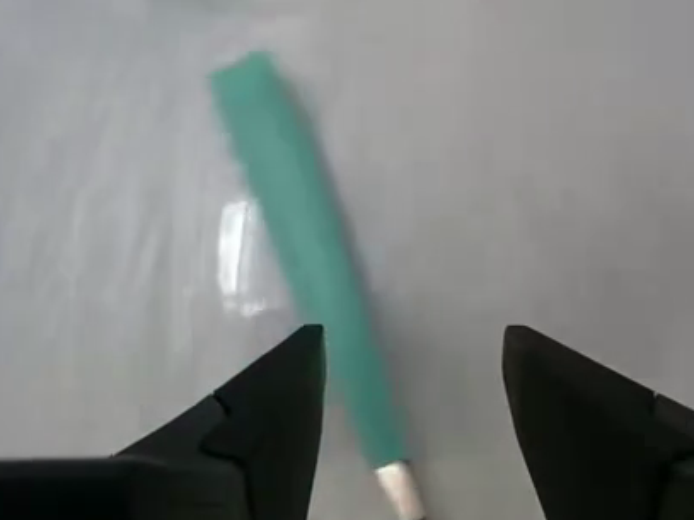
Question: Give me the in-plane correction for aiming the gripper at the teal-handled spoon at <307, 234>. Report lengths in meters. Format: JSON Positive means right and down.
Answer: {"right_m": -0.027, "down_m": -0.005}

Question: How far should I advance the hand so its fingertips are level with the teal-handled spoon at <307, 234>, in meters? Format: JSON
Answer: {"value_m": 0.060}

